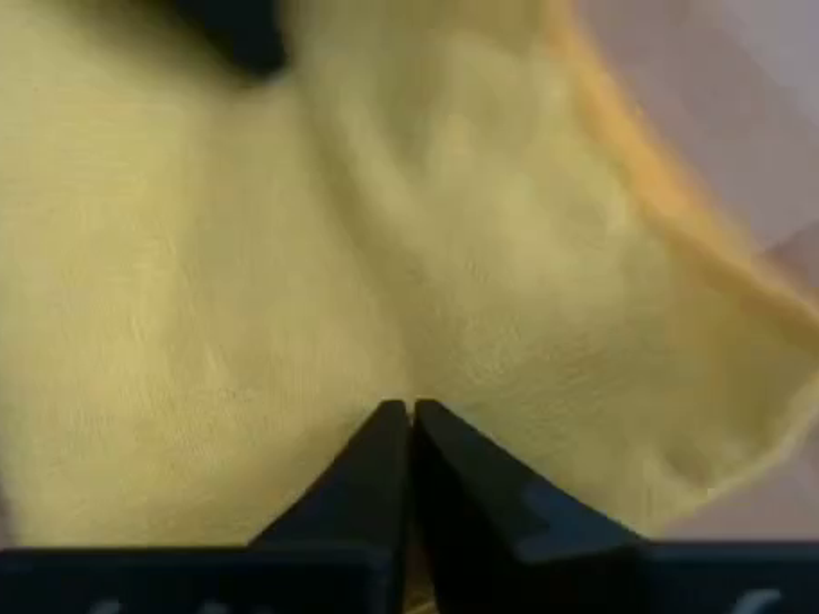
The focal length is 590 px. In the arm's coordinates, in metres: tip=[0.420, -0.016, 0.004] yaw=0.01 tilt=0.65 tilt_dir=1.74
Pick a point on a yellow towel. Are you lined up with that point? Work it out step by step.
Yellow towel: at (406, 223)
Going straight down, the gripper lands at: (414, 427)
Gap right in the image ≈ -0.001 m
Gap up in the image ≈ 0.041 m
Image right, in the arm's axes = (cos(yaw), sin(yaw)) = (cos(0.01), sin(0.01)) = (1.000, 0.010)
Image up, in the arm's axes = (-sin(yaw), cos(yaw)) = (-0.010, 1.000)
Move = gap right × image right + gap up × image up = -0.001 × (1.000, 0.010) + 0.041 × (-0.010, 1.000) = (-0.001, 0.041) m
Target = tip + move = (0.420, -0.016) + (-0.001, 0.041) = (0.419, 0.025) m
Distance to move = √((-0.001)² + 0.041²) = 0.041 m
Lined up (within 0.02 m)? 0.041 ≥ 0.02, so no
